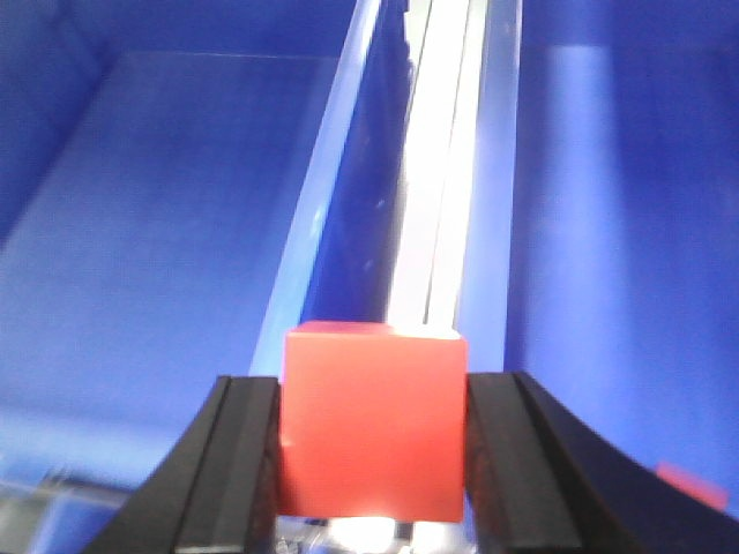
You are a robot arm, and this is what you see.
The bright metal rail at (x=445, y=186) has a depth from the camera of 462 mm.
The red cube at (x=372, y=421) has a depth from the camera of 100 mm.
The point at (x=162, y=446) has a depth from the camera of 330 mm.
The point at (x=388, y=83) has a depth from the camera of 431 mm.
